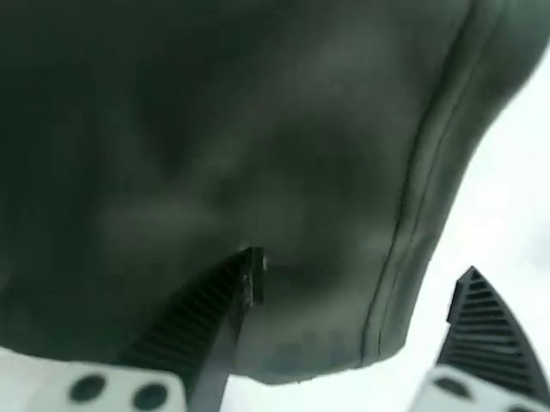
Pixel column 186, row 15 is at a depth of 120 millimeters.
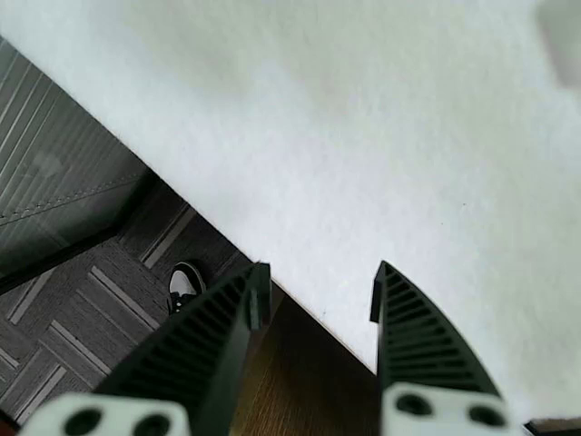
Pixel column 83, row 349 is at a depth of 1241 millimeters.
